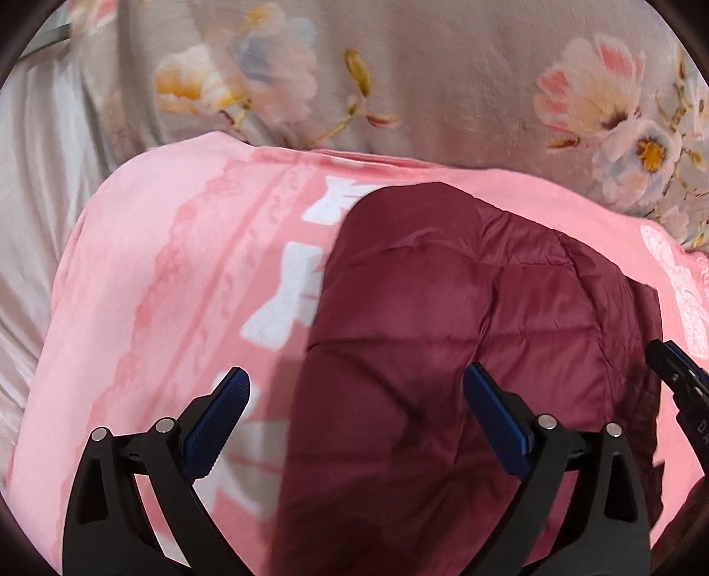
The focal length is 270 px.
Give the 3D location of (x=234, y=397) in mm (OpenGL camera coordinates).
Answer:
(-48, -44, -95)

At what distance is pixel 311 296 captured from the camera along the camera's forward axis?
0.810 feet

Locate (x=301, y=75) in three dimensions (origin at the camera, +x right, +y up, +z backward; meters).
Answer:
(-0.068, 0.272, -0.268)

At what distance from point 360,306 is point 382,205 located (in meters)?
0.08

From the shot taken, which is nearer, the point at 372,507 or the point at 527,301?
the point at 372,507

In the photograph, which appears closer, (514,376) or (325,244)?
(514,376)

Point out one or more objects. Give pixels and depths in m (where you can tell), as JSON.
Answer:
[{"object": "grey floral blanket", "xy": [443, 89], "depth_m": 0.250}, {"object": "pale sheet", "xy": [35, 177]}, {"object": "folded maroon puffer jacket", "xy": [443, 310], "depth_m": 0.132}, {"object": "pink blanket", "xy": [177, 265], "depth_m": 0.238}]

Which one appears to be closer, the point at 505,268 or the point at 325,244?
the point at 505,268

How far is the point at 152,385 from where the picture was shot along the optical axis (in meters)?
0.18

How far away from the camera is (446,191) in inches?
6.93

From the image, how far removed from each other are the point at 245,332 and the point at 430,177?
0.31 m

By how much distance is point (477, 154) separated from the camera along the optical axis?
327 mm

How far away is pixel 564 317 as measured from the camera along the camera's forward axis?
4.81 inches

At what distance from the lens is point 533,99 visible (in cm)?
21.7

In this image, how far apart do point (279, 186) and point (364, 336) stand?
0.26m

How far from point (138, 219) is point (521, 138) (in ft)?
1.65

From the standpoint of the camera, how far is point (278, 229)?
287 millimetres

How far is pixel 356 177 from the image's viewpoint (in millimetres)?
355
